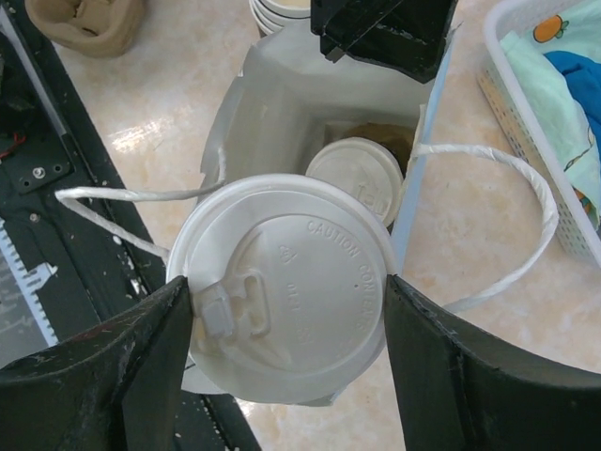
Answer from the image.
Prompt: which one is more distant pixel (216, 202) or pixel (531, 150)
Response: That's pixel (531, 150).

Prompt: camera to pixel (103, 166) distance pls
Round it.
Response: That's 50 centimeters.

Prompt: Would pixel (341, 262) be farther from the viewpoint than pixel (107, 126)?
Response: No.

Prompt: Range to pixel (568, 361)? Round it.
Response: The depth is 51 centimeters.

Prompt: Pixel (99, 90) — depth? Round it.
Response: Roughly 51 centimeters from the viewpoint.

